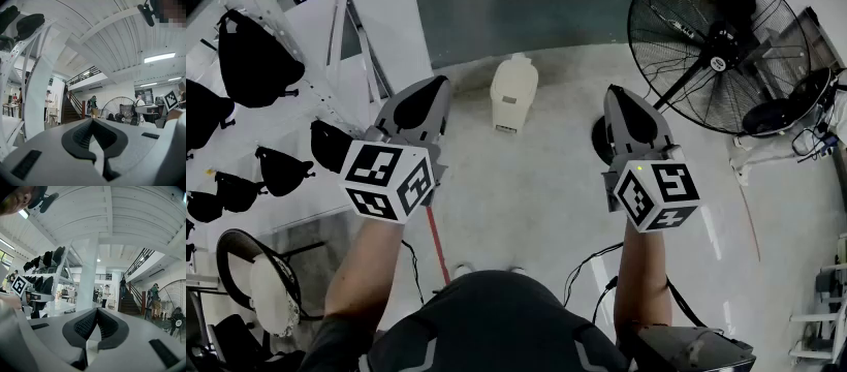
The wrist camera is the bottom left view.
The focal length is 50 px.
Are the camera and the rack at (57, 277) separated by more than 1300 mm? Nope.
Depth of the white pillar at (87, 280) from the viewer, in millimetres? 945 mm.
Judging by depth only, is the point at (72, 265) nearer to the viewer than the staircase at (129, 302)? Yep.
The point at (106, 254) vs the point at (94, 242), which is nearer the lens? The point at (94, 242).
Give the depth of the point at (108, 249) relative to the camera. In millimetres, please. 5703 mm.
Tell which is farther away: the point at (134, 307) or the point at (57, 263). The point at (134, 307).
